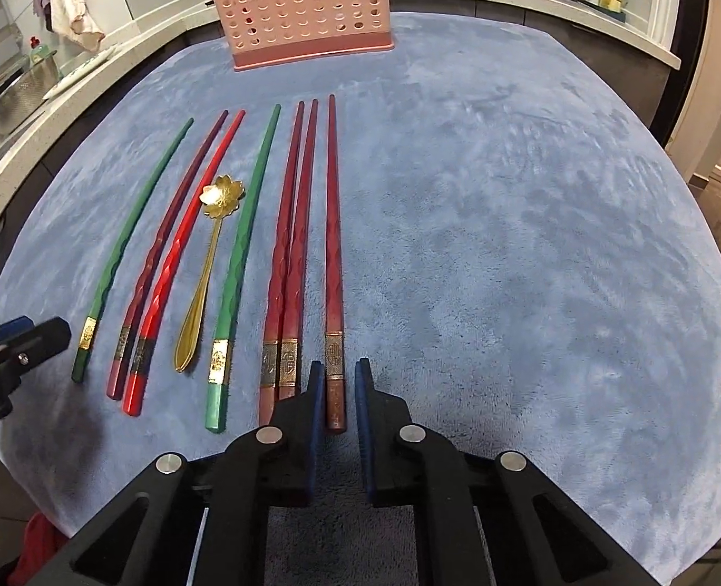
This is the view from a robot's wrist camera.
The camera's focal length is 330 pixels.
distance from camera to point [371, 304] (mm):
140
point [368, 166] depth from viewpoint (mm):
184
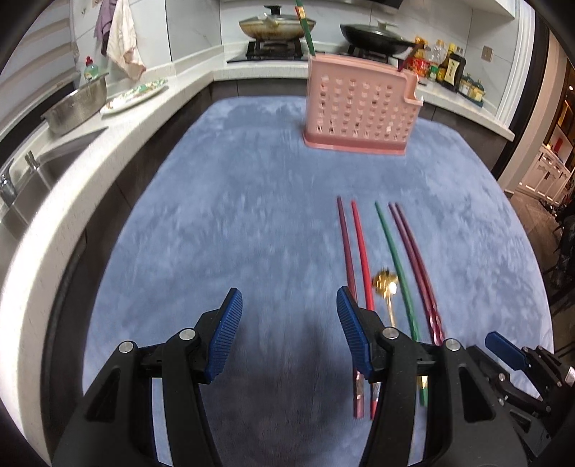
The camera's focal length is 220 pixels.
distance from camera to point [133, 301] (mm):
182
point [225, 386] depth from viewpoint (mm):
146
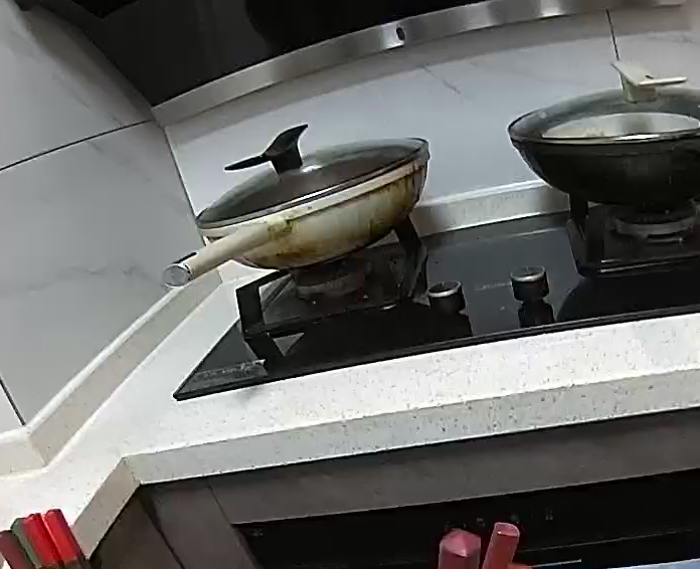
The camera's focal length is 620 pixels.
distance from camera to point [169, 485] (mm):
653
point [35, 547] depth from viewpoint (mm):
200
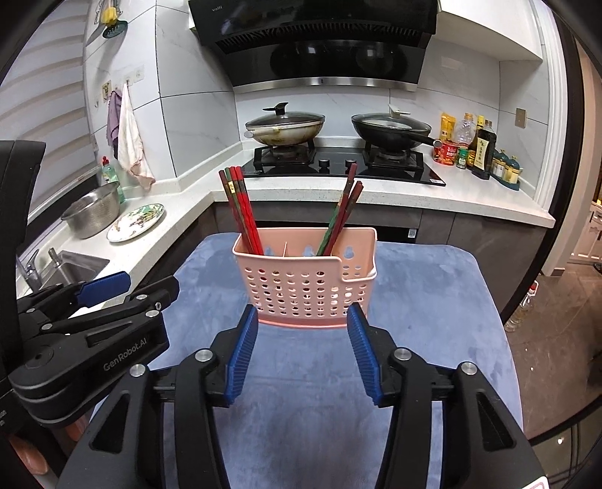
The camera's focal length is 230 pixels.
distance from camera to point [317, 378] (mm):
291
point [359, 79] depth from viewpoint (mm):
815
